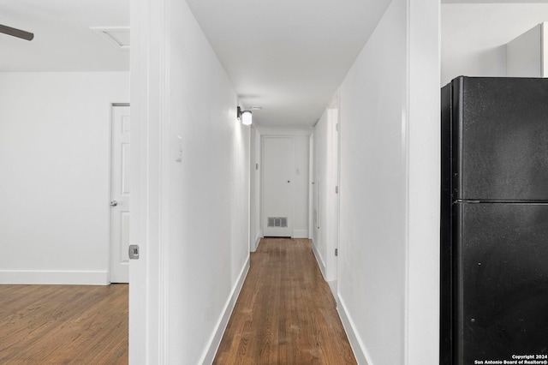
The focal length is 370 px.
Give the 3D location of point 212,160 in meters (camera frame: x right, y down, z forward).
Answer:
(-0.45, -0.16, 2.77)

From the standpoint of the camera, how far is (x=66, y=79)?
4.27 m

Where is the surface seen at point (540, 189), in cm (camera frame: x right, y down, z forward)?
(112, 3, 157)

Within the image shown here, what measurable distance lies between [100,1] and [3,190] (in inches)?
118

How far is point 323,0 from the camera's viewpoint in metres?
1.99

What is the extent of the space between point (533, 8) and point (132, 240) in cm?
260

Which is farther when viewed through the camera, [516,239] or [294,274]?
[294,274]

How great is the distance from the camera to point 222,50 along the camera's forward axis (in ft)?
9.32

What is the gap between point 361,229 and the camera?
2.72 meters

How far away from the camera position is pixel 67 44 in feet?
11.0

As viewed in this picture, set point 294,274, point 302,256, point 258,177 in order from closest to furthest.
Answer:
point 294,274, point 302,256, point 258,177

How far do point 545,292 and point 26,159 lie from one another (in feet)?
16.0

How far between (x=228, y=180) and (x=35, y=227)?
8.28ft

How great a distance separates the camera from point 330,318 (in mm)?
3502

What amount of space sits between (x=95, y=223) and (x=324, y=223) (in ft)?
9.48

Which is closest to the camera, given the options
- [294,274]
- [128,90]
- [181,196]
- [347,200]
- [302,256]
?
[181,196]

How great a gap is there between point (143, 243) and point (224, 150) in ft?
6.12

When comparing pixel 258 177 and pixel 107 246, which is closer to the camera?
pixel 107 246

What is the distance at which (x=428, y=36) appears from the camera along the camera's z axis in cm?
160

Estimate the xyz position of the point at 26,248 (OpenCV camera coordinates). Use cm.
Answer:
(-286, 76, 432)

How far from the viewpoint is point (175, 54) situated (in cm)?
185

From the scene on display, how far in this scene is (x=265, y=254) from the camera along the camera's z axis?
6.35 meters

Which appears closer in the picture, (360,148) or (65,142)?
(360,148)
